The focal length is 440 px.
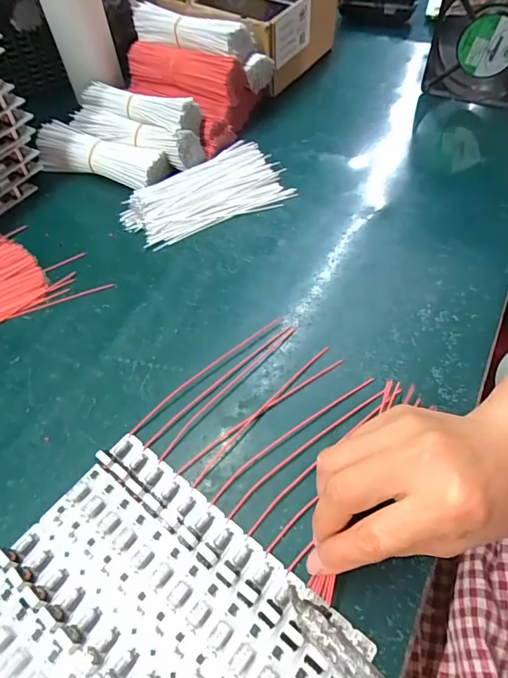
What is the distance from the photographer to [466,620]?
275mm

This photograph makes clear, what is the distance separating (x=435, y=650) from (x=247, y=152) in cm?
46.3

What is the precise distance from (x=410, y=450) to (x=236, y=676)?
144mm

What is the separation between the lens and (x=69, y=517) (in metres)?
0.270

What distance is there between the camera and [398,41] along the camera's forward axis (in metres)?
0.604

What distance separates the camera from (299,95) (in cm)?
55.3

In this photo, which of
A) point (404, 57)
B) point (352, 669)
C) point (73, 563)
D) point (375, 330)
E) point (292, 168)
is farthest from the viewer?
point (404, 57)

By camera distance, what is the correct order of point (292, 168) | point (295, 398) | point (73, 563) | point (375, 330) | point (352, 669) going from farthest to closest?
point (292, 168) > point (375, 330) > point (295, 398) > point (73, 563) > point (352, 669)

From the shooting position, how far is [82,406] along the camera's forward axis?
0.318m

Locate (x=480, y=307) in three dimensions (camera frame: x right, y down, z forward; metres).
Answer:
(0.181, -0.025, 0.348)

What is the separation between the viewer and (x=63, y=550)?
25.8 cm

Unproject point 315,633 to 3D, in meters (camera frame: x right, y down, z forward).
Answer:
(0.026, 0.124, 0.184)

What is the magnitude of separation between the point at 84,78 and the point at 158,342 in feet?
1.351

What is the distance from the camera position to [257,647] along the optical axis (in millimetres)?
227

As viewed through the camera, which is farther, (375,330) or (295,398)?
(375,330)

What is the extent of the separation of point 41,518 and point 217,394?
0.135 meters

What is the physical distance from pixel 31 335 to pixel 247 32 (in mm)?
393

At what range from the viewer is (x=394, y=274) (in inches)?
14.66

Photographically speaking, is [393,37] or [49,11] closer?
[49,11]

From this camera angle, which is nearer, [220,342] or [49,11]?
[220,342]

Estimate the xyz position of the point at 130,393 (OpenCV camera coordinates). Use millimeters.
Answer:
(-91, 40, 322)

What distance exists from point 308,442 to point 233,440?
0.050m

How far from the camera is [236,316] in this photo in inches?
14.14
